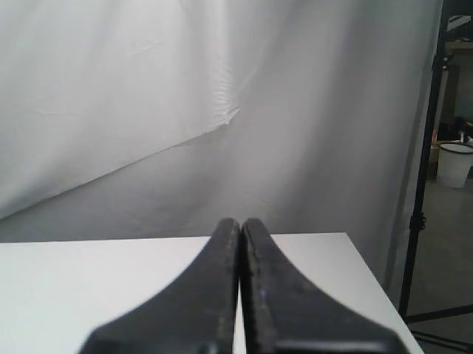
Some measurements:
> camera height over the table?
Around 41.5 centimetres
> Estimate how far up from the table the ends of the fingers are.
Around 34.3 centimetres
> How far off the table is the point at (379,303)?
Around 0.0 centimetres
